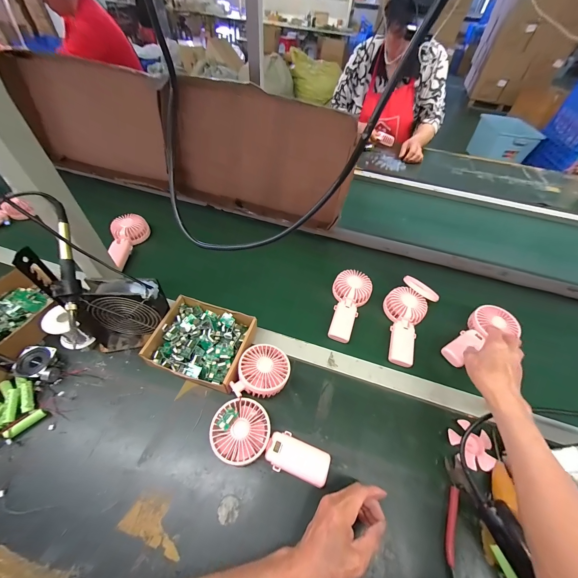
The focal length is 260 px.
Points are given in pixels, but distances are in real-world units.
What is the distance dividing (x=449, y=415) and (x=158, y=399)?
510 mm

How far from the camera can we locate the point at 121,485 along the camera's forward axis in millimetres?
364

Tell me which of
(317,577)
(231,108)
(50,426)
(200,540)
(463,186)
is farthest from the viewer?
(463,186)

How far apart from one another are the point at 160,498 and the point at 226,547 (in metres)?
0.110

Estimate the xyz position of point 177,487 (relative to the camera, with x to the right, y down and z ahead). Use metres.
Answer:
(-0.161, 0.286, 0.369)

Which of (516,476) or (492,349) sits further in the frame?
(492,349)

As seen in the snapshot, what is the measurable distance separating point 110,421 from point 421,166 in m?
1.255

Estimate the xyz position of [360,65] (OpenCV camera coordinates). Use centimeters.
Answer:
(30.5, -95.4, 109.1)

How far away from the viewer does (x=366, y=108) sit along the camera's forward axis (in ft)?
3.800

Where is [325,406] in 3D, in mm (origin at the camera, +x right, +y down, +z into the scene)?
(65, 209, 453)

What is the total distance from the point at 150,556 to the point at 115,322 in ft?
1.128

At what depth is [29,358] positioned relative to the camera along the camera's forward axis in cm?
43.8

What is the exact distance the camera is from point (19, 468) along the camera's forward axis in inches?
14.66

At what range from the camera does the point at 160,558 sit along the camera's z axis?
324mm

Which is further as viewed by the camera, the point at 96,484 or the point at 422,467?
the point at 422,467

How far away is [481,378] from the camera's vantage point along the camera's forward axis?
1.254 feet

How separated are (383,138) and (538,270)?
0.808m

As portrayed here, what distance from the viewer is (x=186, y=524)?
347 millimetres

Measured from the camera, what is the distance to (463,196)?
996 mm

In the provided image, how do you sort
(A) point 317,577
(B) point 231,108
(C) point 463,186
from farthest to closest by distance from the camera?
(C) point 463,186 → (B) point 231,108 → (A) point 317,577

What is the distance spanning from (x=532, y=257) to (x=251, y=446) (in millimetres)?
1216

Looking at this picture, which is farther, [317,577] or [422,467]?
[422,467]

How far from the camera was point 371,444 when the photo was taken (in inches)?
16.74
